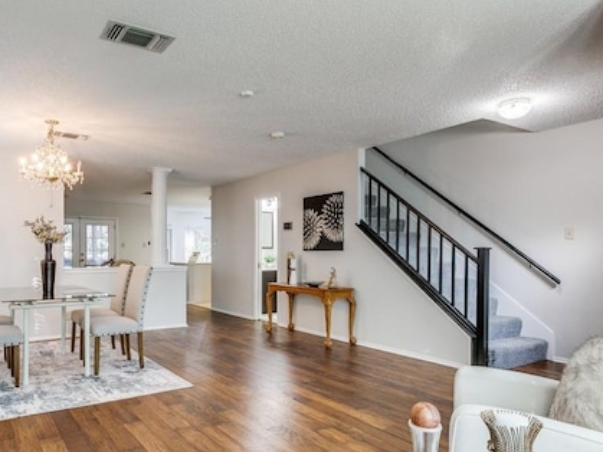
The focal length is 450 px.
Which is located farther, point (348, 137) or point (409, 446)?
point (348, 137)

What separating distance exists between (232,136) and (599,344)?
13.0 ft

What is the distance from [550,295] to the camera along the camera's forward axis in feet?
17.0

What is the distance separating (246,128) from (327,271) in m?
2.45

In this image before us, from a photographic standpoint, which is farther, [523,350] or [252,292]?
[252,292]

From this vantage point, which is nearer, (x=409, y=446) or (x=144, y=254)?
(x=409, y=446)

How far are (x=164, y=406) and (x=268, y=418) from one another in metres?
0.78

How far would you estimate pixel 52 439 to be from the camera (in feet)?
7.93

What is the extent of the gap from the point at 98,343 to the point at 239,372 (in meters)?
1.33

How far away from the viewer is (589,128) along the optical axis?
197 inches

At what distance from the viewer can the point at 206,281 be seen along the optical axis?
9.93 metres

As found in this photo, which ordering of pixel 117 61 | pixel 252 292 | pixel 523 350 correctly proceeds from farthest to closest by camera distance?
pixel 252 292 → pixel 523 350 → pixel 117 61

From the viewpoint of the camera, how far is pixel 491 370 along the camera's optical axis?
6.88ft

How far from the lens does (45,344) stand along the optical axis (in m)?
4.92

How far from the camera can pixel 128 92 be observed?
11.5ft

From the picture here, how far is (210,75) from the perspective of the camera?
3265mm

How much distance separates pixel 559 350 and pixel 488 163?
221 cm

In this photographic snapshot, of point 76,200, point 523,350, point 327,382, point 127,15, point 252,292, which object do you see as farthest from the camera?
point 76,200

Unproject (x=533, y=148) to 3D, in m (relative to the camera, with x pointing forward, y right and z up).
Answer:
(5.38, 2.49, 0.82)

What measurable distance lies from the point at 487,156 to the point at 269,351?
3468 millimetres

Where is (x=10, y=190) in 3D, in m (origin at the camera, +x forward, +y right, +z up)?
(5.07, -3.57, 0.44)

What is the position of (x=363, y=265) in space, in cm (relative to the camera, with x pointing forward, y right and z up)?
(569, 74, -50)

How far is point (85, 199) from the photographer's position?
33.6 ft
